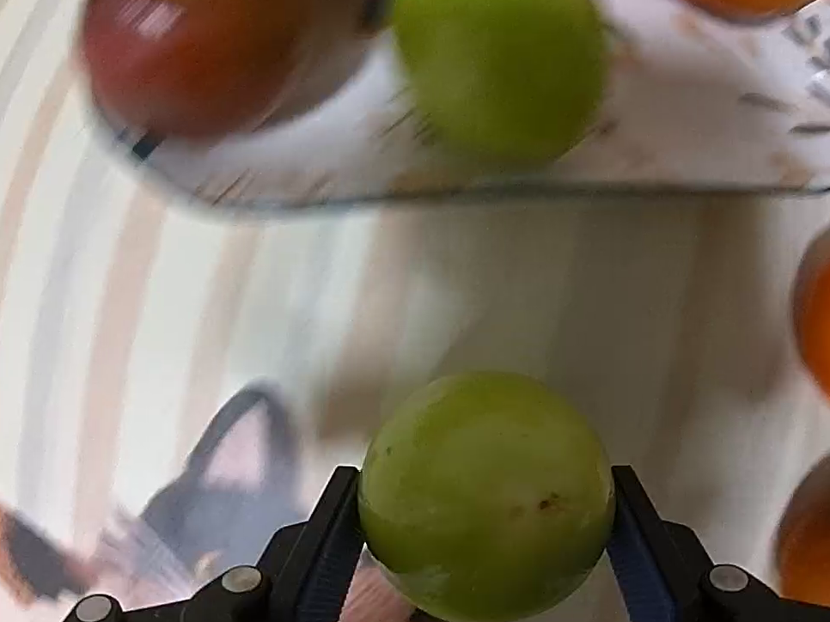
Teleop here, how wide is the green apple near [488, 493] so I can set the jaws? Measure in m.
0.047 m
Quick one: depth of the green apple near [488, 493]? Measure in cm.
8.2 cm
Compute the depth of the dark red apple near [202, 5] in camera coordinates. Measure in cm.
8.0 cm
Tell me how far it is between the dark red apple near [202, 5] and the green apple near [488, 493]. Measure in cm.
10.8 cm
